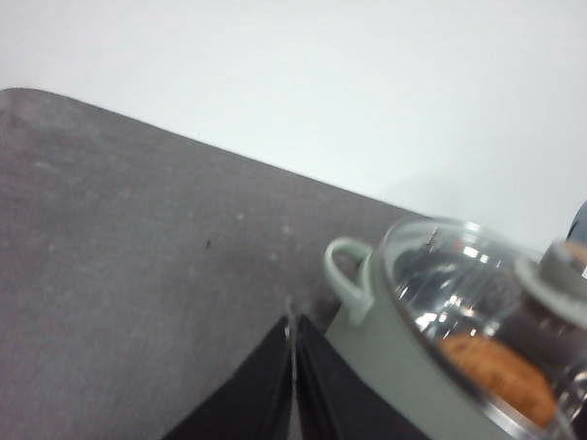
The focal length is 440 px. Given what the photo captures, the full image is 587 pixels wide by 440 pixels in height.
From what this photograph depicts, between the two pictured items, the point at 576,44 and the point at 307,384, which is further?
the point at 576,44

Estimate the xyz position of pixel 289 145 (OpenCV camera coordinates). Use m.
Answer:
(-0.007, -0.127, 0.749)

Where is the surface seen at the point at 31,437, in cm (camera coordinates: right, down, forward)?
(-16.0, 13.3, 26.9)

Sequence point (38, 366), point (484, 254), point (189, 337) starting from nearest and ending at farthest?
1. point (38, 366)
2. point (189, 337)
3. point (484, 254)

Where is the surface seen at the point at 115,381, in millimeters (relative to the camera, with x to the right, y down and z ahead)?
(-129, 117, 320)

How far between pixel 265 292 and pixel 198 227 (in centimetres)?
12.3

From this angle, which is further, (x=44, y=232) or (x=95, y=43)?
(x=95, y=43)

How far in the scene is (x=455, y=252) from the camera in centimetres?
40.3

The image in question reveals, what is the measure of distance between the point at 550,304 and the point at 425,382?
10.3cm

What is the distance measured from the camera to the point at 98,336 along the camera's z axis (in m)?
0.35

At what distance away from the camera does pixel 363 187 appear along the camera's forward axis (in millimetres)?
790

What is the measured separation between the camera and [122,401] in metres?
0.31

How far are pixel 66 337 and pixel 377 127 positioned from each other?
55.7 cm

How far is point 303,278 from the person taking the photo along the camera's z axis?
0.51 m

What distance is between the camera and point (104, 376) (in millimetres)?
321

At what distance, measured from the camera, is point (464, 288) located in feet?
1.34

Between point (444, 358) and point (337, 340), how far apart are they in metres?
0.11

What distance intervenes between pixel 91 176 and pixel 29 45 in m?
0.29

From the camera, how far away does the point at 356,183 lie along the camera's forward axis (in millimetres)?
787

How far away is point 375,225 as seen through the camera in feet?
2.30

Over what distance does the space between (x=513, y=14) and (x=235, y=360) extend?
0.62 meters

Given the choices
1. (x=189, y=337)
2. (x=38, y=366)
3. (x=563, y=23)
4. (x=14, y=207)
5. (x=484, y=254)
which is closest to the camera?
(x=38, y=366)

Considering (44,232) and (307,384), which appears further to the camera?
(44,232)
